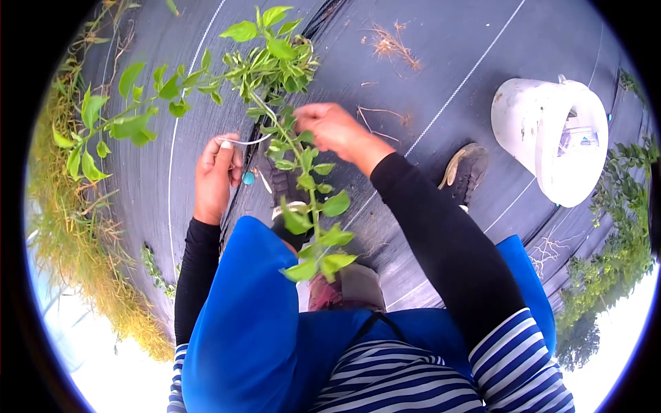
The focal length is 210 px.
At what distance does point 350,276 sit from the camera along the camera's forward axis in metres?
0.60

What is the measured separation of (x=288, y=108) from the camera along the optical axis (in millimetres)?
259

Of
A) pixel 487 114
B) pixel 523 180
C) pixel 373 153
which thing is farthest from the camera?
pixel 523 180

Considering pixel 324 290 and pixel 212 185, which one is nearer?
pixel 212 185

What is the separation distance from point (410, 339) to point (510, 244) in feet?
0.86

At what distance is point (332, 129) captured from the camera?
0.26m

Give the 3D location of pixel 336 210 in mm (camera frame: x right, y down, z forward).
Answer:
(-8, 0, 213)

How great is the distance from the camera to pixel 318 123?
10.48 inches

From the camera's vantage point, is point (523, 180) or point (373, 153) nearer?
point (373, 153)

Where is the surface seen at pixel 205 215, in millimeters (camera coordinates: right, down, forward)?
(-199, 7, 257)

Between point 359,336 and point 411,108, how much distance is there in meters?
0.45

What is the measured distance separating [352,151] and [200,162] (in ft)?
0.73

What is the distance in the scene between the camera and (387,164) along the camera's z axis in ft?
0.81

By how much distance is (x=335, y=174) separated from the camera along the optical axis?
18.31 inches

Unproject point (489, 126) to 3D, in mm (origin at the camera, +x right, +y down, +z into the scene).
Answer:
(357, -207, 401)

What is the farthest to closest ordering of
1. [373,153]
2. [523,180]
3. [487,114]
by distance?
[523,180]
[487,114]
[373,153]

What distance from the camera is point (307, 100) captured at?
0.35m

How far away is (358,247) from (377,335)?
30.6cm

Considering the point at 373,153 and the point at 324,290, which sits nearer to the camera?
the point at 373,153

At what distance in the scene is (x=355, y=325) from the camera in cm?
36.1

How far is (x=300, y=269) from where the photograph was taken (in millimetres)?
177

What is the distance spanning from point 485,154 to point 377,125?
26.9 cm

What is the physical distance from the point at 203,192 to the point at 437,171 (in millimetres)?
489
